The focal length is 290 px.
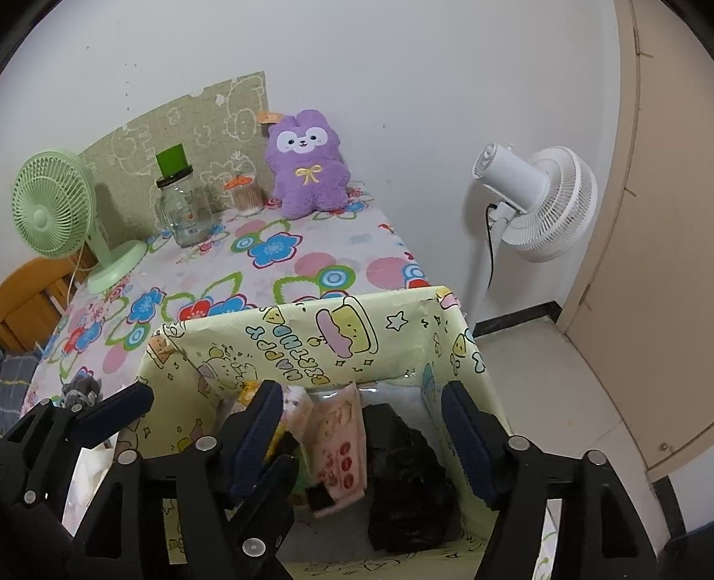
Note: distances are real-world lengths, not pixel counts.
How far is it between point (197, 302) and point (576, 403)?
123.3 cm

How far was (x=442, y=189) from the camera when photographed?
0.665m

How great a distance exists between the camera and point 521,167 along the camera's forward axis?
1.552ft

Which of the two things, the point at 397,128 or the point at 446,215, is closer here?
the point at 397,128

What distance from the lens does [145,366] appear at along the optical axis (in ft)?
0.449

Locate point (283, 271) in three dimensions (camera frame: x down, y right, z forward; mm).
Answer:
(-24, -94, 362)

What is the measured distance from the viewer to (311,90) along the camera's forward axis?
468 mm

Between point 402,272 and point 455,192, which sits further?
point 455,192

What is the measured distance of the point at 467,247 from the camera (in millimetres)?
796

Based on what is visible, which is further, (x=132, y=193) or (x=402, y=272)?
(x=132, y=193)

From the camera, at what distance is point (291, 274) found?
35.4cm

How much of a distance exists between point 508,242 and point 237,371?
1.962ft

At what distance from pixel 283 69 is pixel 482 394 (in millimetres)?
603

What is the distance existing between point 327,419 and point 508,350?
110.2cm

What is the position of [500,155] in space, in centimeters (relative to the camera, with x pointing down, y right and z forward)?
(-26.6, 27.4, 46.6)

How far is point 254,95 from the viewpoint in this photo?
0.447 metres

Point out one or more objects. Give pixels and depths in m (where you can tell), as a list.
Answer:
- purple plush bunny (310, 164): 0.449 m
- grey scrunchie (80, 391)
- pink pouch (338, 441): 0.152 m
- yellow cartoon-print box (317, 333): 0.169 m

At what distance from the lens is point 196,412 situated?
172 millimetres
